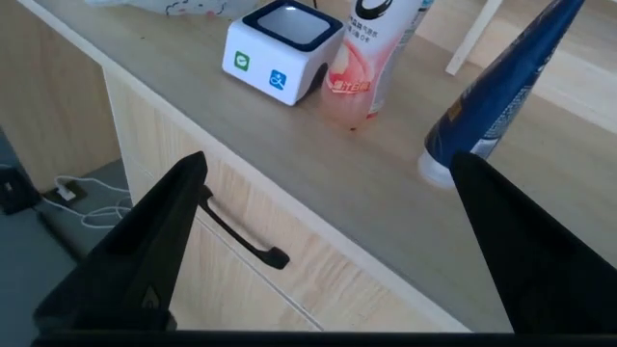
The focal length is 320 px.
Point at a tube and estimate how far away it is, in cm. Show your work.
Position in the image: (511, 92)
Opposite edges: (484, 71), (522, 104)
Size in the image = √((522 − 484)² + (104 − 71)²) = 50 px
Actual size ≈ 3.6 cm
Depth = focal length × actual size / size in the image = 320 × 3.6 / 50 = 23.0 cm
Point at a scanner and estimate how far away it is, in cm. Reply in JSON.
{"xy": [279, 48], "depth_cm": 30.2}
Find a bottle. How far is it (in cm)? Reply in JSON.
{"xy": [371, 53], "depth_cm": 26.8}
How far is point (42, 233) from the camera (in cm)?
120.4
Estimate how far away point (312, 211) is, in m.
0.26
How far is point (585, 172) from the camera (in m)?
0.40
